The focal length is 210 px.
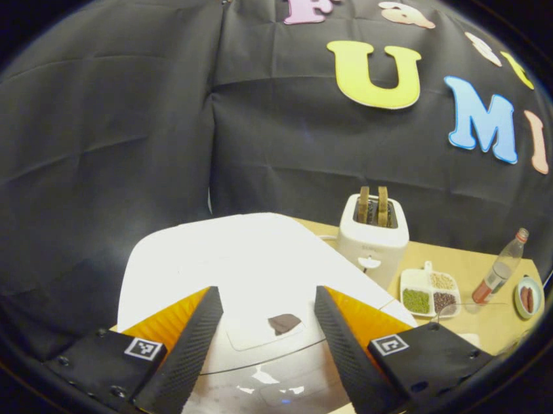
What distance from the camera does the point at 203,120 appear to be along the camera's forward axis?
2.159ft

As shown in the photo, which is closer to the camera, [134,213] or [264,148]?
[134,213]

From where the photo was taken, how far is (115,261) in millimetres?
494

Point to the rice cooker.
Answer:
(241, 275)

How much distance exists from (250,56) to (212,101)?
0.250 metres

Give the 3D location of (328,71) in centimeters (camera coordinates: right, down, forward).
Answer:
(16.4, -45.7, 48.7)

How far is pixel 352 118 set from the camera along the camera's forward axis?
20.76 inches

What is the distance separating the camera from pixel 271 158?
2.233 feet

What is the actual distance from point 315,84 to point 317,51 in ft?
0.463

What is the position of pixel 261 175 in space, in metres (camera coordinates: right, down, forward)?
(-0.052, -0.125, 0.717)

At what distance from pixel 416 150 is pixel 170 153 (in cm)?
74.6

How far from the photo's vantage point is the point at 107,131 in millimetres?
398

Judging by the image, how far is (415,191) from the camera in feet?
1.693

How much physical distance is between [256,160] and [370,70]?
0.509 meters

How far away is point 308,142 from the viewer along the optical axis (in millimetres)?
613

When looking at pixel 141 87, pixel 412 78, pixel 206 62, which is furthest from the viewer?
pixel 206 62

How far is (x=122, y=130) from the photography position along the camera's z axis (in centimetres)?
43.6

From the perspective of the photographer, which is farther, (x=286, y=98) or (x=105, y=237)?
(x=286, y=98)
